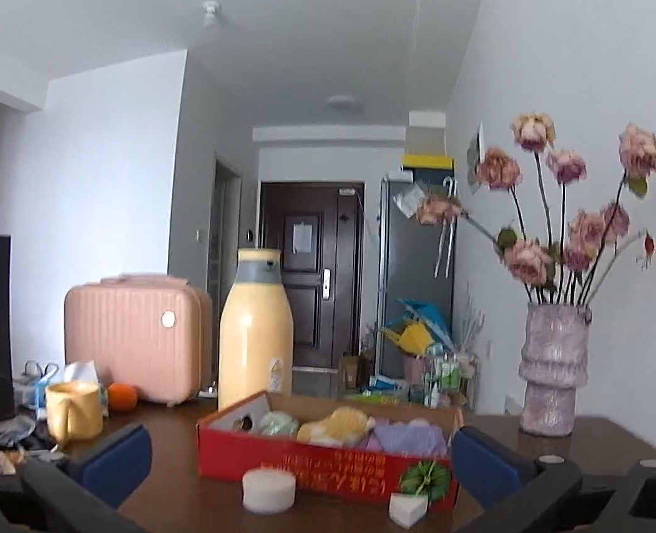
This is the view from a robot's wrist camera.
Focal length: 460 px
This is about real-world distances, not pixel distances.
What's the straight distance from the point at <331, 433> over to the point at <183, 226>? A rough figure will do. ~3.0 m
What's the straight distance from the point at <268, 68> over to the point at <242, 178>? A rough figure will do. ~1.5 m
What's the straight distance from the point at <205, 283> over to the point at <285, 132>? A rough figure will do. ~2.1 m
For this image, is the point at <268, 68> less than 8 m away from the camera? Yes
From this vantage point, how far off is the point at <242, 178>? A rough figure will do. ~4.8 m
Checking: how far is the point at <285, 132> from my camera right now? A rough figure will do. ~5.0 m
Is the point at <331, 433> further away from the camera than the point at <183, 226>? No
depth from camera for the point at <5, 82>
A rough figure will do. ~2.8 m
